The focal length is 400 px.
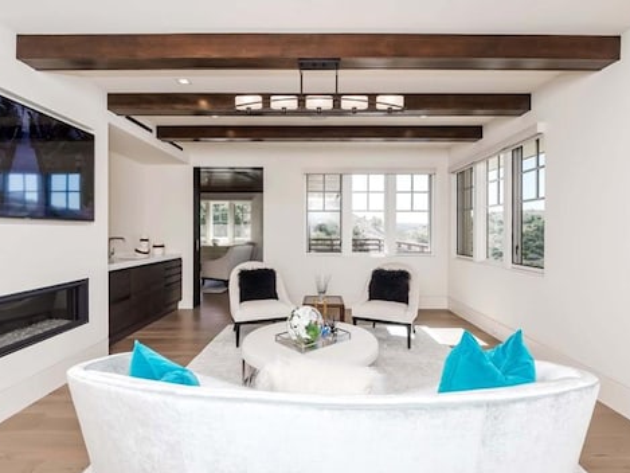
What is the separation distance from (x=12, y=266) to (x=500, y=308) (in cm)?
465

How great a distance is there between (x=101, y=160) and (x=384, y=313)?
3308mm

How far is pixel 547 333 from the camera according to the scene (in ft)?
12.1

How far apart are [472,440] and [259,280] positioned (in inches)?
150

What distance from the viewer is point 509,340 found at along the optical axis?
1771 millimetres

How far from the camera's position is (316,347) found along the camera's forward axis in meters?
3.06

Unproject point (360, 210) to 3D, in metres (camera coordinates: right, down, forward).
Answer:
(0.75, -0.43, 6.50)

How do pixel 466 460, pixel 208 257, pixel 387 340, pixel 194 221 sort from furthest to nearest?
pixel 208 257 → pixel 194 221 → pixel 387 340 → pixel 466 460

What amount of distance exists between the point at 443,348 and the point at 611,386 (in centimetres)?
156

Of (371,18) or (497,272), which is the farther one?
(497,272)

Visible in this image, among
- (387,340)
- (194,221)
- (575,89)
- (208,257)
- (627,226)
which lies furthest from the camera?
(208,257)

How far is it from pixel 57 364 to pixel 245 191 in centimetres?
670

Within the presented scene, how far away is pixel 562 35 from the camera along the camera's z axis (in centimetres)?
278

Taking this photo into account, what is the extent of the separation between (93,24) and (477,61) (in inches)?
105

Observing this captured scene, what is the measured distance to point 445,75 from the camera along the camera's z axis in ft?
11.6

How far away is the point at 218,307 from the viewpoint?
21.5 feet

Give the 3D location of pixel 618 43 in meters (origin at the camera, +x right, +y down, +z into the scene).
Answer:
(2.13, -1.35, 2.76)

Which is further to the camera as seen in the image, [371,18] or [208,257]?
[208,257]

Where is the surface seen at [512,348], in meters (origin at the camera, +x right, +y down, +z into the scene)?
(0.86, 0.49, 1.72)

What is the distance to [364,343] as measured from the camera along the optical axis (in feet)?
10.4

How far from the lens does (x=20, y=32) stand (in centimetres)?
284

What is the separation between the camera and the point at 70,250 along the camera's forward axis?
3.47 metres

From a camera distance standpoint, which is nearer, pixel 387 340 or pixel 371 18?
pixel 371 18
